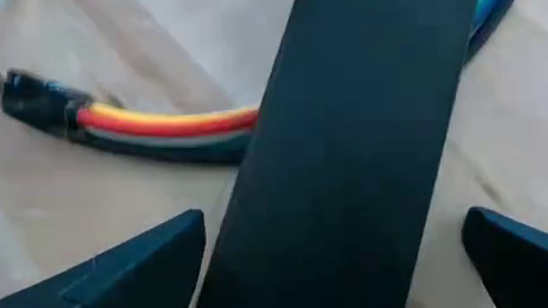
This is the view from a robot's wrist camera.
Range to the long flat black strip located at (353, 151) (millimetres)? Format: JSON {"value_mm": 95}
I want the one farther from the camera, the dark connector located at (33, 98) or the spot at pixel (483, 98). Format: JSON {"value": "dark connector located at (33, 98)"}
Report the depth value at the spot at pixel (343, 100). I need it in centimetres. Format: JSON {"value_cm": 9.7}
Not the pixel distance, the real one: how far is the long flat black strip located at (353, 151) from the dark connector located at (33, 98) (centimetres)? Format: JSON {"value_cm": 11.4}
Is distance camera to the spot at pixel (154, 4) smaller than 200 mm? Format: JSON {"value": true}
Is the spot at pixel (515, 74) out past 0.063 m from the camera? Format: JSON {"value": true}
